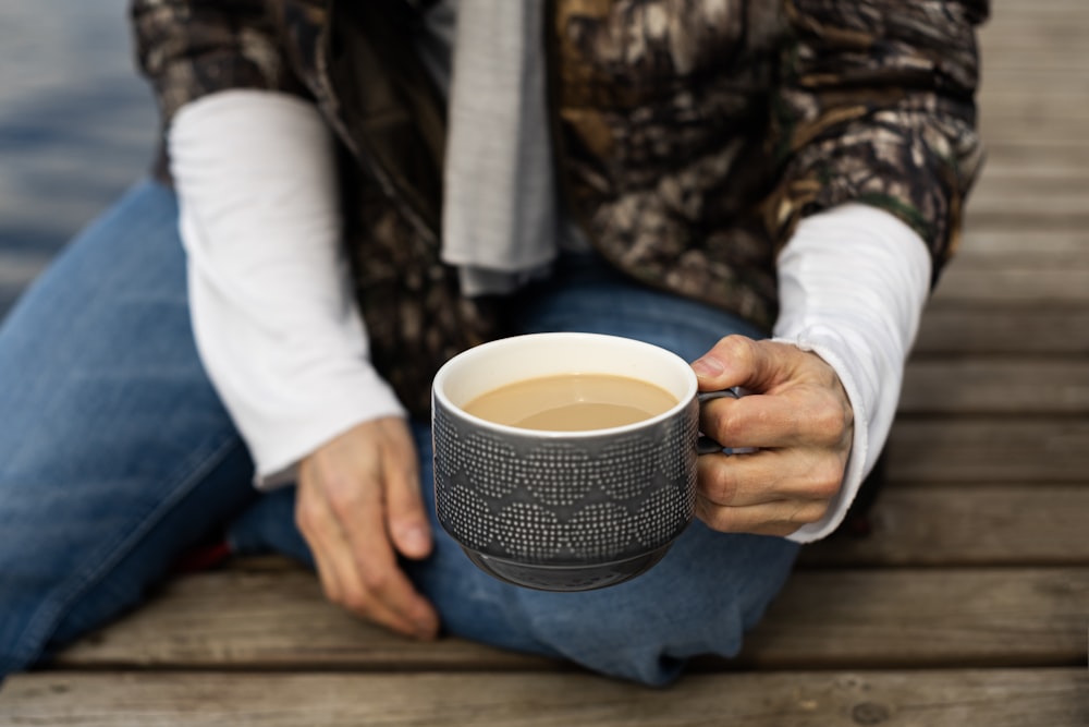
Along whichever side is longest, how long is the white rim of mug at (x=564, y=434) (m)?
0.098 m
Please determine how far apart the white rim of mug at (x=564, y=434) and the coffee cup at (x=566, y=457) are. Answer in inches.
0.4 in
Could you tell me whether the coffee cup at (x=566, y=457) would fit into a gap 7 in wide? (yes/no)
yes
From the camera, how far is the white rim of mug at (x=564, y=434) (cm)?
60.4 cm
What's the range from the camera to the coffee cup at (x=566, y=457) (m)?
0.607 m
